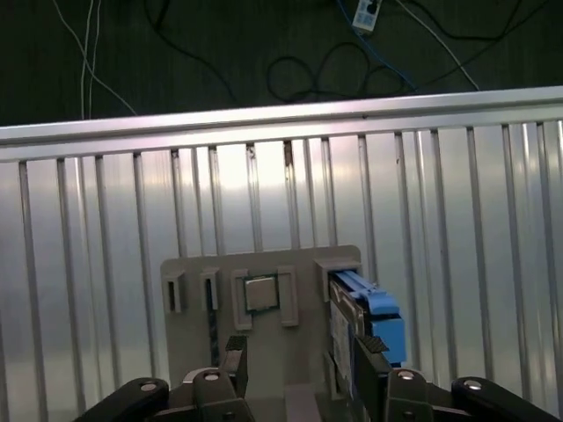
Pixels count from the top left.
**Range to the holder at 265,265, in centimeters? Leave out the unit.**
36.1

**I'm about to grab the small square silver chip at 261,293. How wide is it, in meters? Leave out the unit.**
0.031

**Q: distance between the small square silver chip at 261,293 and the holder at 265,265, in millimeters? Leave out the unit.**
29

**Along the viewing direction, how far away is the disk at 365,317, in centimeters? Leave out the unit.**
21.5

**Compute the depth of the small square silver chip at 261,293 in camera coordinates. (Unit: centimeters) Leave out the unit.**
35.3

